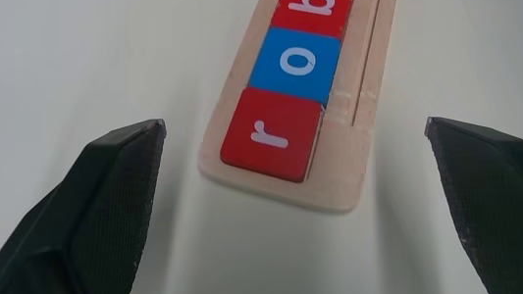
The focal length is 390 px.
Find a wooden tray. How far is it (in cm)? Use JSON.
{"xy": [332, 185], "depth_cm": 13.1}
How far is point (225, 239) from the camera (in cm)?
13.0
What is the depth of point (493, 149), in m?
0.076
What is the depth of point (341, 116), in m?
0.142
